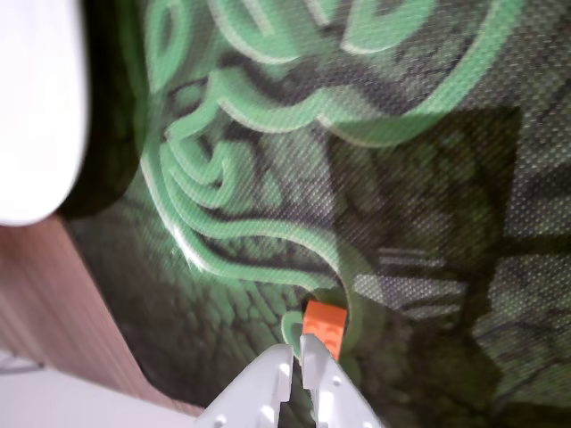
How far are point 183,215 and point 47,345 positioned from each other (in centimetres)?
26.3

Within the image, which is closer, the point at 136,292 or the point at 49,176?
the point at 49,176

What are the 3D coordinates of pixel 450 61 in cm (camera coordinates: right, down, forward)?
(4.8, -4.3, 7.8)

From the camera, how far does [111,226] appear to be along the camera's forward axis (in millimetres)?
165

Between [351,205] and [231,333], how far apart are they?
0.105 meters

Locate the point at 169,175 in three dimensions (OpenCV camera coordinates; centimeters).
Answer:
(-3.9, -2.5, 13.2)

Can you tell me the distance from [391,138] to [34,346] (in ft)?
1.258

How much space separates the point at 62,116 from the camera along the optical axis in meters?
0.108

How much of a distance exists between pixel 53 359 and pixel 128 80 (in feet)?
1.052

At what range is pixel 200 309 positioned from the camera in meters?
0.173

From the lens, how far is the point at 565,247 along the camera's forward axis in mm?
89

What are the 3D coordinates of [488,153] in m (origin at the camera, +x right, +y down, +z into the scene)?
(0.062, -0.022, 0.085)

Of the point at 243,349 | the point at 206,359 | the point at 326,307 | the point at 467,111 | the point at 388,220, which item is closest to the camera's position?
the point at 467,111

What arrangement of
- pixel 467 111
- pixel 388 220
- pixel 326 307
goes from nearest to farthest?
1. pixel 467 111
2. pixel 388 220
3. pixel 326 307

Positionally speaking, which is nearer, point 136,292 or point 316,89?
point 316,89

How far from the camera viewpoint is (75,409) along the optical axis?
301 millimetres

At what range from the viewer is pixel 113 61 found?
115 mm

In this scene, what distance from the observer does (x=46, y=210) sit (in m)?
0.130

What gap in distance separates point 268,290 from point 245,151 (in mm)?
66

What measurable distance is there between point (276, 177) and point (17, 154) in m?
0.123

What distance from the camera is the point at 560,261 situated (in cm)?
9.1

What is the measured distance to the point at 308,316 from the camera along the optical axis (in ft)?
0.434

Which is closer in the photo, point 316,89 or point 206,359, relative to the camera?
point 316,89
